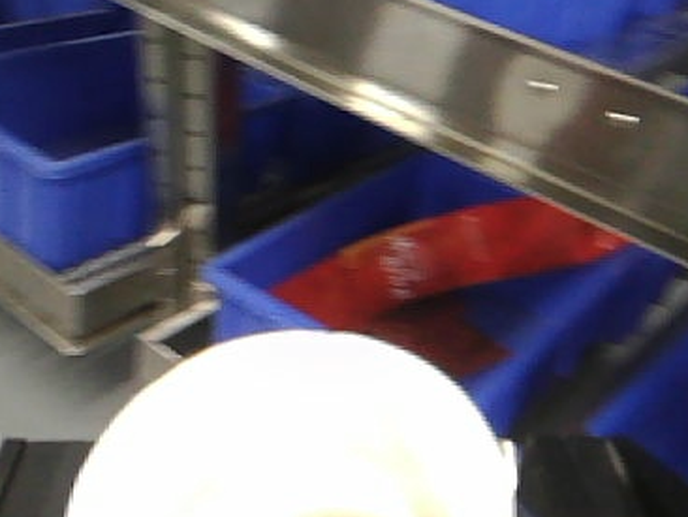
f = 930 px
<question>I'd like the distance from the camera to the point at (484, 168). No need to be exact.</question>
<answer>The depth is 69 centimetres.</answer>
<question>Depth comparison between the point at (160, 34) and the point at (155, 226): which is farther?</question>
<answer>The point at (155, 226).</answer>
<question>Which one is closer to the lens, the point at (202, 241) or the point at (47, 94), in this image?</question>
<answer>Should be the point at (202, 241).</answer>
<question>Need the closer of the point at (93, 173) and the point at (636, 207) to the camera.</question>
<answer>That would be the point at (636, 207).</answer>
<question>I'd like to know the distance between the point at (636, 207) and the point at (484, 168). No need to be exact.</question>
<answer>About 11 centimetres apart.</answer>
